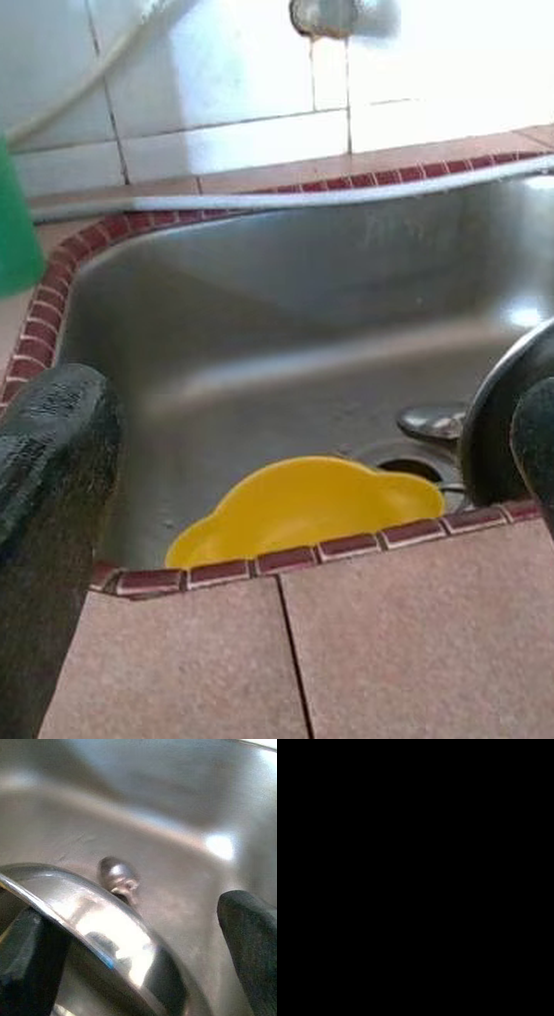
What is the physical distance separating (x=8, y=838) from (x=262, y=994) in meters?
0.33

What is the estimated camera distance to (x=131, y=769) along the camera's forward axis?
0.31 m

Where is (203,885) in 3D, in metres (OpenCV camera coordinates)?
(0.080, 0.010, 0.328)

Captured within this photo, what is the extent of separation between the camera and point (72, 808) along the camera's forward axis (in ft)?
1.17

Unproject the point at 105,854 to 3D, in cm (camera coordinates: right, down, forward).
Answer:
(-4.3, -3.0, 33.5)

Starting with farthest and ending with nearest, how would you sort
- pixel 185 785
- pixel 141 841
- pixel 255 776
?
pixel 141 841 > pixel 185 785 > pixel 255 776

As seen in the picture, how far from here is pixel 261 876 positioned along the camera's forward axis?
0.28m

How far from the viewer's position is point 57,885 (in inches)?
3.25

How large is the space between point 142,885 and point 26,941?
25.5cm

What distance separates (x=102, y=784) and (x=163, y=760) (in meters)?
0.09

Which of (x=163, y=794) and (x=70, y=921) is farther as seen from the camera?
(x=163, y=794)

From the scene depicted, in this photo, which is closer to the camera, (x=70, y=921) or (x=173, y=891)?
(x=70, y=921)

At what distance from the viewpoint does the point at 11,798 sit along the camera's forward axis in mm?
346

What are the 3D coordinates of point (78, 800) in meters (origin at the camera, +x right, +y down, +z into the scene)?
(-0.083, -0.106, 0.356)

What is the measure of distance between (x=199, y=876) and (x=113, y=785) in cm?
16.1

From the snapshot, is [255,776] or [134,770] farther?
[134,770]

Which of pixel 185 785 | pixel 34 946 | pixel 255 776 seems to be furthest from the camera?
pixel 185 785

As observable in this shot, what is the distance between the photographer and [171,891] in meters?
0.32

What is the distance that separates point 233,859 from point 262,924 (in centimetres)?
25.9

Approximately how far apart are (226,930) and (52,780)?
32.7 cm

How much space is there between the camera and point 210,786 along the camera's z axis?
298 millimetres

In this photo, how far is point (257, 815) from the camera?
28.0cm

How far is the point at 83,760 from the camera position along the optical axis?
0.32m
